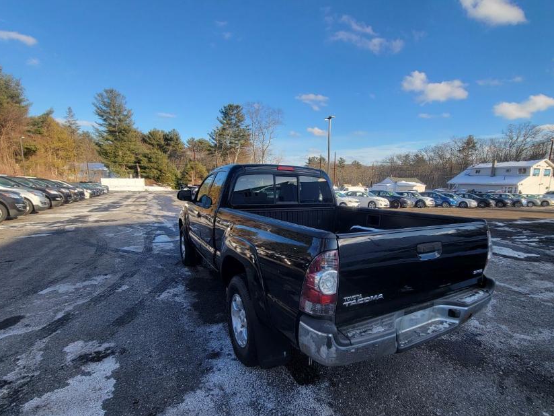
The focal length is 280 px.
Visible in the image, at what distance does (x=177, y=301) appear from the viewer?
4168 millimetres

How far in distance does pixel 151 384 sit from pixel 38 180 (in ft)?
80.0

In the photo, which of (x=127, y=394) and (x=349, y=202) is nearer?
(x=127, y=394)

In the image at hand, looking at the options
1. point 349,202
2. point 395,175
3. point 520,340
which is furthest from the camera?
point 395,175

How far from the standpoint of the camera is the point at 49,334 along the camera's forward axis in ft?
11.0

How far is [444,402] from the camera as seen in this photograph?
205 cm

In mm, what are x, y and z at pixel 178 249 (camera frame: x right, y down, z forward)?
(-2479, 1093, 7421)

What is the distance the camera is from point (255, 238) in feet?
8.15

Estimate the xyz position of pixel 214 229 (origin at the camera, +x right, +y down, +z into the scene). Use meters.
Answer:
(-0.78, 0.30, 3.70)

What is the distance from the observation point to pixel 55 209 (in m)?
17.0

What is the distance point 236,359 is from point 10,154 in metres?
52.2

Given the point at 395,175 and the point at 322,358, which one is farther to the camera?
the point at 395,175

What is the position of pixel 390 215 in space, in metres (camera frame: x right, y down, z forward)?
(1.52, 0.10, 3.61)

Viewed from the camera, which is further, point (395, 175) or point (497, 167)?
point (395, 175)

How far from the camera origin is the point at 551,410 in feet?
6.26

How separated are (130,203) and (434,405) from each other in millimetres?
23992

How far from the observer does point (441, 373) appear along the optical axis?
2393 millimetres

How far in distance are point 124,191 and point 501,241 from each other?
49.3 metres

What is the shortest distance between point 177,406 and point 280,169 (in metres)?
2.98

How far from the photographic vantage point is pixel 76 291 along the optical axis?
464 centimetres

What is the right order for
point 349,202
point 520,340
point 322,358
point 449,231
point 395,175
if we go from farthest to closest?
point 395,175 → point 349,202 → point 520,340 → point 449,231 → point 322,358

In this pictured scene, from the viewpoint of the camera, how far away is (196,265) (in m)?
5.95

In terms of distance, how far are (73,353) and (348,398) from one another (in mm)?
2738
